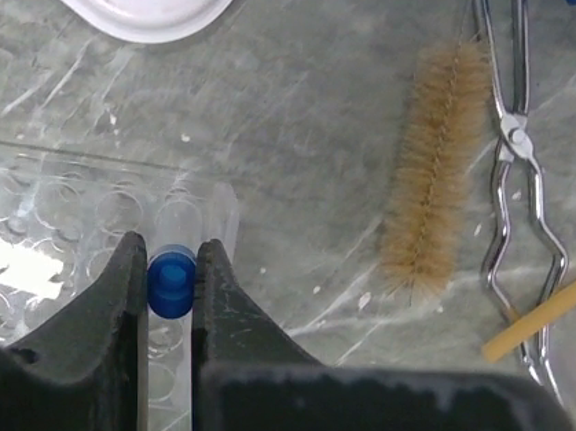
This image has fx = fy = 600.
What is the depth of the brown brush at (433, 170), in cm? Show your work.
Real span ≈ 8.8 cm
Opposite edges: (408, 287), (462, 40)
Span in pixels = √((462 - 408)² + (287 - 40)²) = 253 px
Depth = focal length × real span / span in pixels = 600 × 8.8 / 253 = 20.9 cm
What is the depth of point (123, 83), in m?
0.21
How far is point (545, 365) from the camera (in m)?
0.24
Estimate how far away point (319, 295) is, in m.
0.23
